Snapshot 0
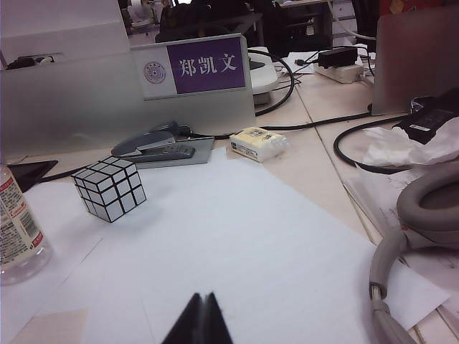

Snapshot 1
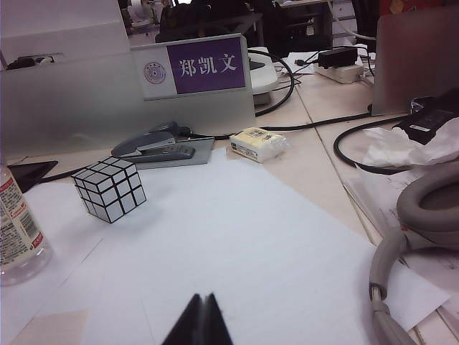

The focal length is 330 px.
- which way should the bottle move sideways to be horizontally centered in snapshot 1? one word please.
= right
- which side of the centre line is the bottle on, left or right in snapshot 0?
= left
